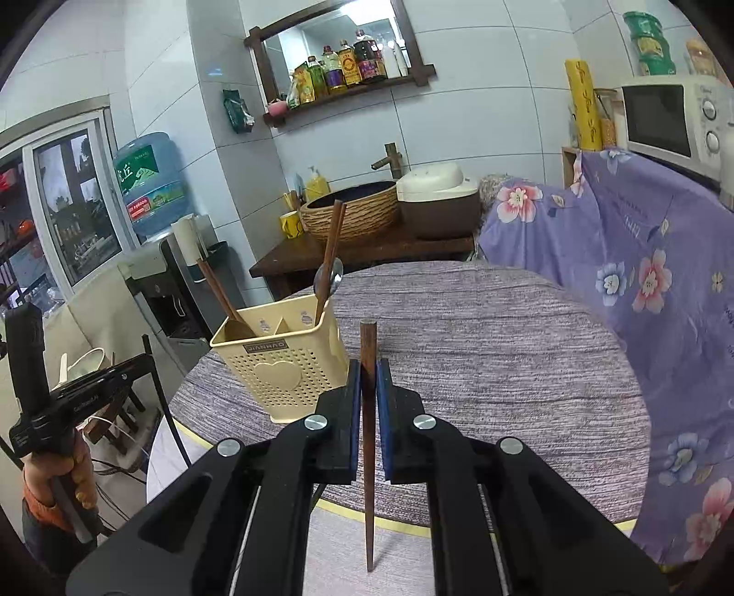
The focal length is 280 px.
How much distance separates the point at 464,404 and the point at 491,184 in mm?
819

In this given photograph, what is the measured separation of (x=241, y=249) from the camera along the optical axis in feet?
3.397

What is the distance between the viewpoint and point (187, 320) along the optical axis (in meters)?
0.962

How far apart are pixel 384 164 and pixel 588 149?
805 millimetres

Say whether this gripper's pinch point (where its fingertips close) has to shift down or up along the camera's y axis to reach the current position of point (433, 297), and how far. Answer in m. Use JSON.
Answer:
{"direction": "up", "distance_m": 0.034}

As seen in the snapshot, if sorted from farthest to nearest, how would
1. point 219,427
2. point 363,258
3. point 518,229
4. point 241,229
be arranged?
1. point 241,229
2. point 363,258
3. point 518,229
4. point 219,427

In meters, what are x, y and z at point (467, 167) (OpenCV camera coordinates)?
(0.417, -0.541, 1.047)

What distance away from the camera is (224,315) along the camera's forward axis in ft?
3.473

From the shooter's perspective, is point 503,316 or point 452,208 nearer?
point 503,316

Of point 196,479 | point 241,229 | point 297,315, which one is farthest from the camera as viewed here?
point 241,229

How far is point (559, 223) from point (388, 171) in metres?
0.760

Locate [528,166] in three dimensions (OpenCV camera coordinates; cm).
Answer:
(68.3, -55.1, 96.6)

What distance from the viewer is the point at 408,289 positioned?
57.4 cm

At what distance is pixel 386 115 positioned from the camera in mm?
1003

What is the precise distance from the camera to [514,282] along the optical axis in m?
0.488

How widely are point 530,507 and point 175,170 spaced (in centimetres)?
125.0

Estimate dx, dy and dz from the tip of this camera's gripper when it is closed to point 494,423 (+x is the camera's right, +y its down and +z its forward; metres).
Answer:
(0.144, 0.111, 0.148)

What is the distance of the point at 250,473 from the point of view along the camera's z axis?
0.200ft

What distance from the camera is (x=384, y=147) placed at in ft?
3.561

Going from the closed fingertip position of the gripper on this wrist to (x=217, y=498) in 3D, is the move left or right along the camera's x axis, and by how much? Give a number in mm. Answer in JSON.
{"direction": "left", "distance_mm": 35}

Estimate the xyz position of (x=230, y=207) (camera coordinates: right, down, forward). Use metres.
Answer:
(-0.521, -0.335, 0.944)

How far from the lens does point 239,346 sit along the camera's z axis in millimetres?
279

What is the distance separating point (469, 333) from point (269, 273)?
780 mm

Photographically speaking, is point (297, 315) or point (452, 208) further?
point (452, 208)

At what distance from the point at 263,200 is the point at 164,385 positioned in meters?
0.969

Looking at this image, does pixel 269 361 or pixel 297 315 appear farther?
pixel 297 315

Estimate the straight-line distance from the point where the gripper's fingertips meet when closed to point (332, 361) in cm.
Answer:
17.0
